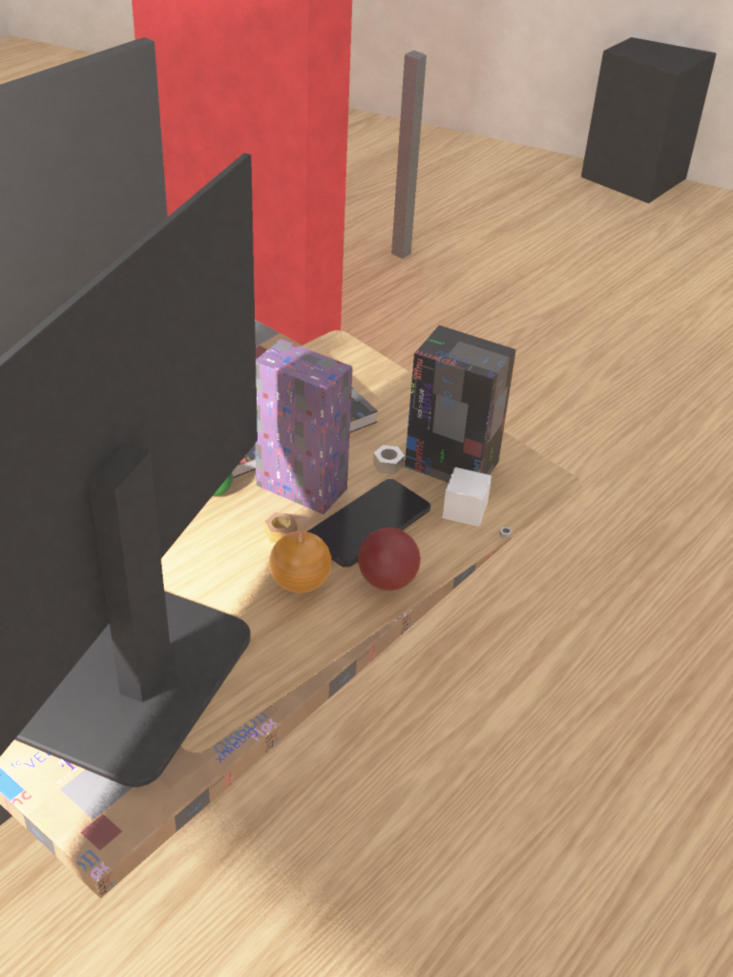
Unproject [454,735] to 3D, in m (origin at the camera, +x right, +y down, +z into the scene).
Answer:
(0.169, 0.472, 2.241)

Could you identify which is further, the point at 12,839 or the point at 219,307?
the point at 12,839

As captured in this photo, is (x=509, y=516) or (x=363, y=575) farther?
(x=509, y=516)

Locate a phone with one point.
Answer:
(368,518)

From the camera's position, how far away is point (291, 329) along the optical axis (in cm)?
303.0

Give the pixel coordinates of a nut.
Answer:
(280, 523)

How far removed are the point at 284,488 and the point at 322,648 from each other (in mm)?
232

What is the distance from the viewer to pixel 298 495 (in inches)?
52.92

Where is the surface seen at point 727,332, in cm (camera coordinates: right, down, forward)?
(103.2, -44.6, 334.5)

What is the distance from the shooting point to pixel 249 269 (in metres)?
1.12

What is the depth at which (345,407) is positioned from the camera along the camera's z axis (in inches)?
50.56

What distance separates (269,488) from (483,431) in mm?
257

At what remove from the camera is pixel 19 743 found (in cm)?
108.8

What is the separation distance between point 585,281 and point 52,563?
2.83 metres

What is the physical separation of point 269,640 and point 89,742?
0.21 meters

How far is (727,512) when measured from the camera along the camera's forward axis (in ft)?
9.05

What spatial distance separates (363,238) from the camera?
365.9cm

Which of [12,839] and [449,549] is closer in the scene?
[449,549]

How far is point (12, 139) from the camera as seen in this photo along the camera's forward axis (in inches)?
55.67
